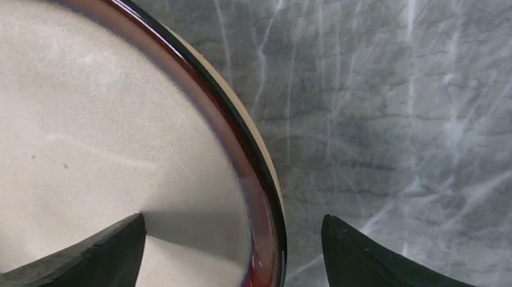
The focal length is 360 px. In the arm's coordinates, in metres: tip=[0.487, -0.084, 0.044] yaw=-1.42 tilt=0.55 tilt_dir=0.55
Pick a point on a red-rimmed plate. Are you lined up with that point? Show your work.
Red-rimmed plate: pixel (90, 120)
Where the gripper would land: (231, 224)
Gap right in the image ≈ -0.045 m
Gap up in the image ≈ 0.046 m
Image right, in the arm's axes = (cos(yaw), sin(yaw)) = (cos(-1.42), sin(-1.42)) = (0.150, -0.989)
Image up, in the arm's axes = (-sin(yaw), cos(yaw)) = (0.989, 0.150)
Move = gap right × image right + gap up × image up = -0.045 × (0.150, -0.989) + 0.046 × (0.989, 0.150) = (0.039, 0.051) m
Goal = tip + move = (0.487, -0.084) + (0.039, 0.051) = (0.526, -0.033) m
Distance to move = √(0.039² + 0.051²) = 0.064 m
Lined up (within 0.02 m)? 0.064 ≥ 0.02, so no
